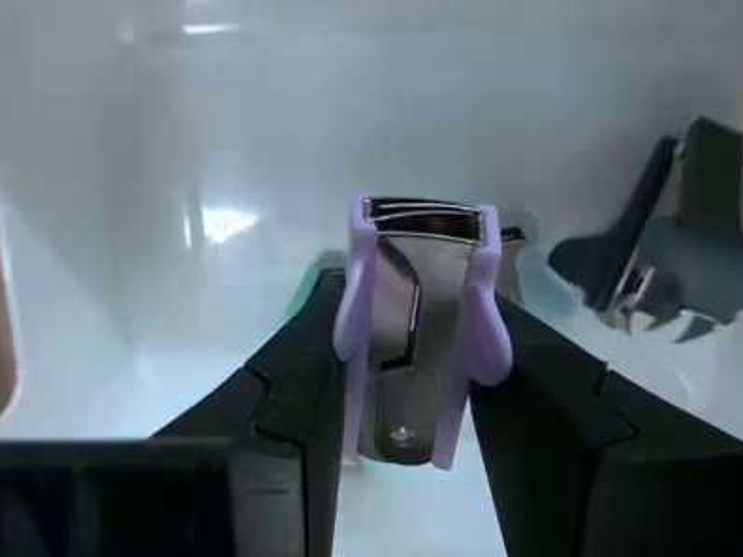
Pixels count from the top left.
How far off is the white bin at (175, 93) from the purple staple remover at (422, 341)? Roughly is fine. 0.13 m
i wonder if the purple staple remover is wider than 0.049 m no
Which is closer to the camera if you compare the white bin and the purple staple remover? the purple staple remover
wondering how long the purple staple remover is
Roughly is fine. 0.04 m
